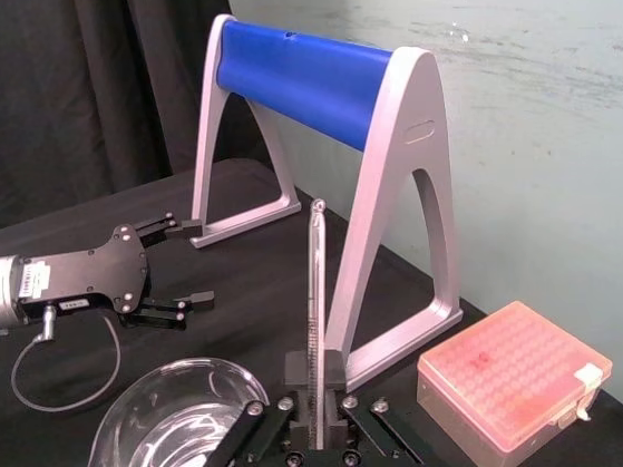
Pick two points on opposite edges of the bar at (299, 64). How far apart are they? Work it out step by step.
Actual size: about 7.1 cm
Edge pixels: (285, 115), (308, 35)
Size in the image = sqrt((308 - 285)^2 + (115 - 35)^2) = 83 px
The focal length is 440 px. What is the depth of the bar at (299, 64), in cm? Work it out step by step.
Distance = focal length * actual size / size in the image = 440 * 7.1 / 83 = 37.6 cm
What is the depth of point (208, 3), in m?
0.935
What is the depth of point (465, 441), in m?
0.320
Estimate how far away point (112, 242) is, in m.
0.374
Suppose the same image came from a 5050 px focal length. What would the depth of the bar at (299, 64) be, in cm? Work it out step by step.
Distance = focal length * actual size / size in the image = 5050 * 7.1 / 83 = 432.0 cm
